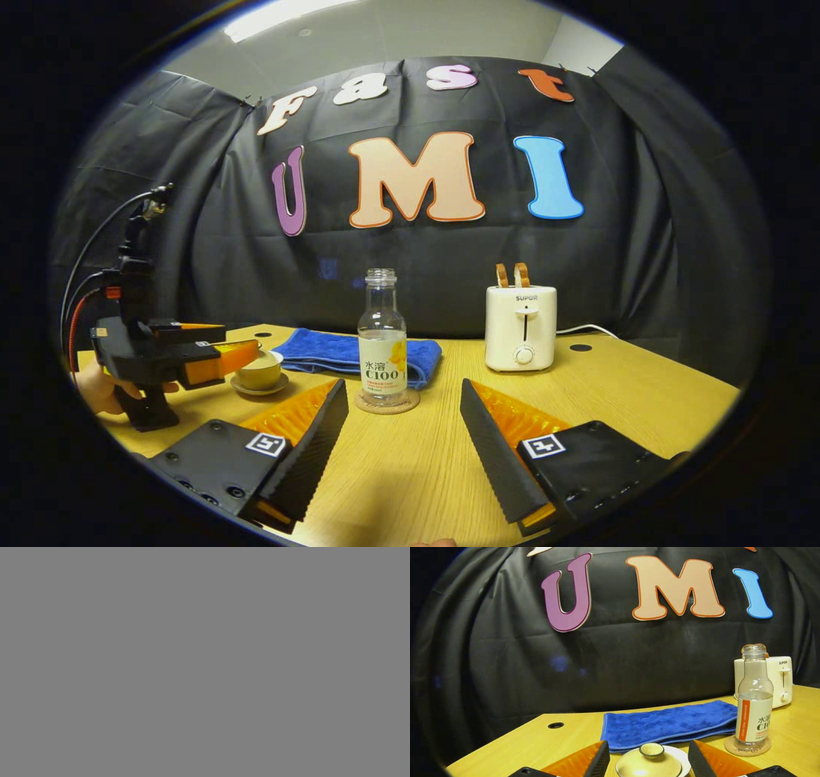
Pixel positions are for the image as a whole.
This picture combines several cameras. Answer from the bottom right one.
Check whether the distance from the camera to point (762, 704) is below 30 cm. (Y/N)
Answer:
Y
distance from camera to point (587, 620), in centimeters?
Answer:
54.1 cm
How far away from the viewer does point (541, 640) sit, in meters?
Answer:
0.580 m
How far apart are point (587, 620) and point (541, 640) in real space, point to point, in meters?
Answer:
0.206 m
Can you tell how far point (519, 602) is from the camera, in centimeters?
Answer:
58.7 cm
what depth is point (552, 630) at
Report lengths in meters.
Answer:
0.575 m
